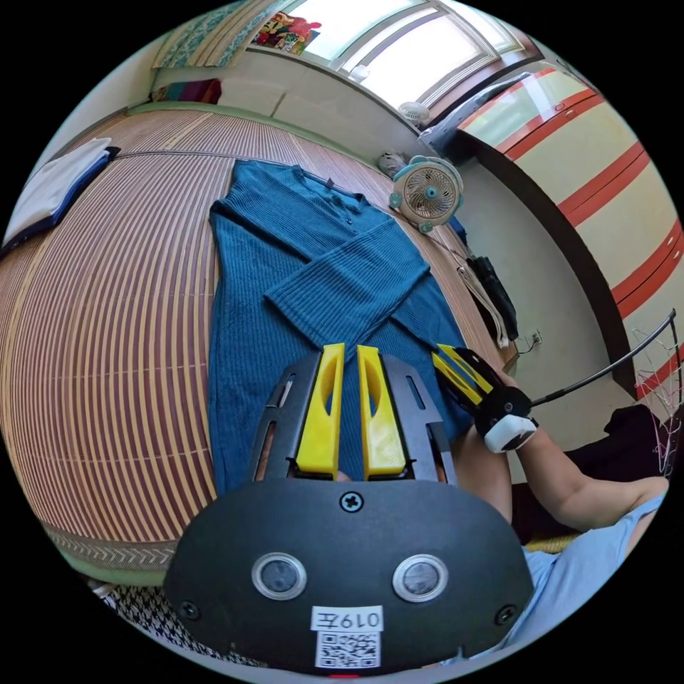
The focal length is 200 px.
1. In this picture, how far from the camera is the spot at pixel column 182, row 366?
About 156 millimetres
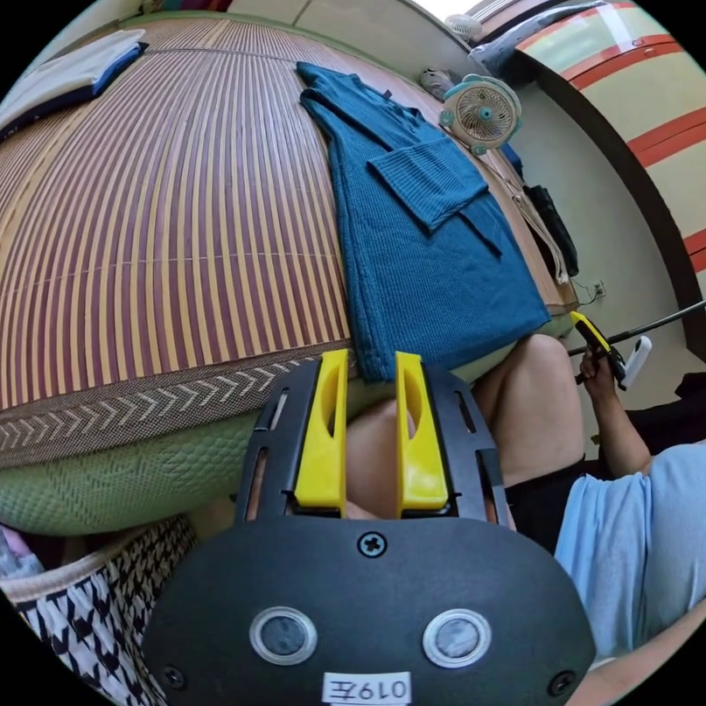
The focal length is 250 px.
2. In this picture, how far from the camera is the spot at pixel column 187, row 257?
About 156 millimetres
